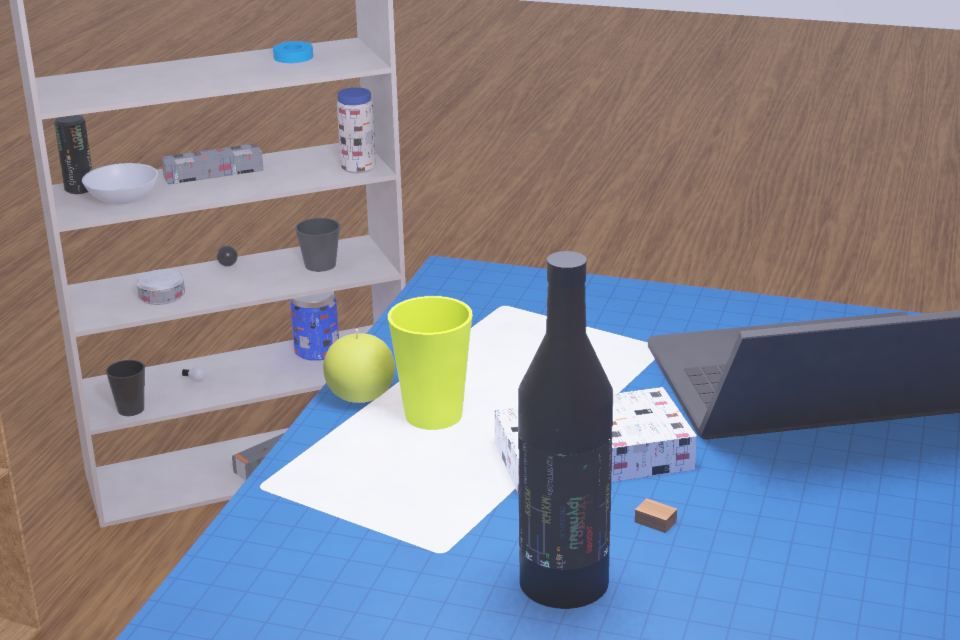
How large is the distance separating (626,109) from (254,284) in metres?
2.32

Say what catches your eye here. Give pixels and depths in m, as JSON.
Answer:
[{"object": "cup", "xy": [431, 358], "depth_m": 1.472}, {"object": "bottle", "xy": [565, 452], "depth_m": 1.193}]

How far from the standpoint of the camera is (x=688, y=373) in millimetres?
1586

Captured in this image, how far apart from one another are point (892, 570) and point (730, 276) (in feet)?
8.22

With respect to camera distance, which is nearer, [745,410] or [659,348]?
[745,410]

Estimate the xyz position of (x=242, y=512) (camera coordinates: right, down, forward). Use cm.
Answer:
(-21.8, 17.6, 139.7)

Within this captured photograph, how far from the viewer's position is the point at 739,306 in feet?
5.75

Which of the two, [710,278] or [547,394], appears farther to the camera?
[710,278]

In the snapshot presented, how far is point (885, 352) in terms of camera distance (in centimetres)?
139.5

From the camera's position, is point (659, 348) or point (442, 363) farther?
point (659, 348)

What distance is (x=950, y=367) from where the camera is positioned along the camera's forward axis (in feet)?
4.73

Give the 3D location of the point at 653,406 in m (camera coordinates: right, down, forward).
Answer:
(0.168, 0.084, 1.476)

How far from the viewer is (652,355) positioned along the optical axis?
165.0cm

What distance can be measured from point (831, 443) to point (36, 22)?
504.7 cm

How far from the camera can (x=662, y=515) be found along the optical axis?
53.38 inches

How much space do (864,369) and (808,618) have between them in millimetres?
277

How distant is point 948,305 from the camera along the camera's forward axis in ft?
11.84

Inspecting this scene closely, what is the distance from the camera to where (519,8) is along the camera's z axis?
596.5 centimetres
